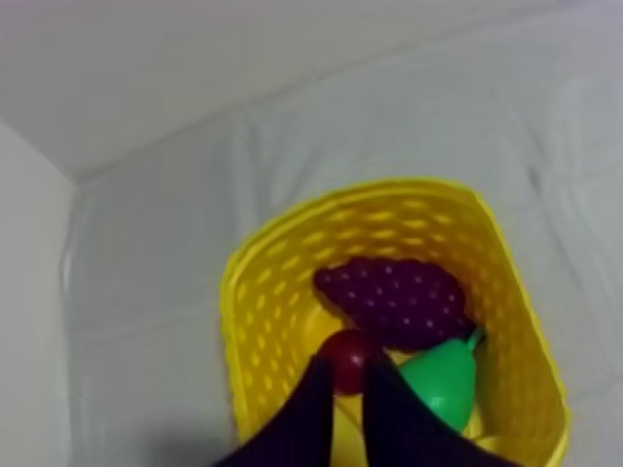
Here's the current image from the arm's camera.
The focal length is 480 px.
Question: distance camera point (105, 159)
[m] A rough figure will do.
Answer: 0.57 m

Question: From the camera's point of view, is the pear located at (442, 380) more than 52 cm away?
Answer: No

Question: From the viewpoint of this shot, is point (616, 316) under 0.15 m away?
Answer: No

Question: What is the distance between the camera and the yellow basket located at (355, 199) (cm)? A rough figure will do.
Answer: 33 cm

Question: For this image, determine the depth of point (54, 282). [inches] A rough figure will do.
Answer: 19 in

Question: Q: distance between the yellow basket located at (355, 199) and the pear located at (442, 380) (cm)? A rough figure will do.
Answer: 14 cm

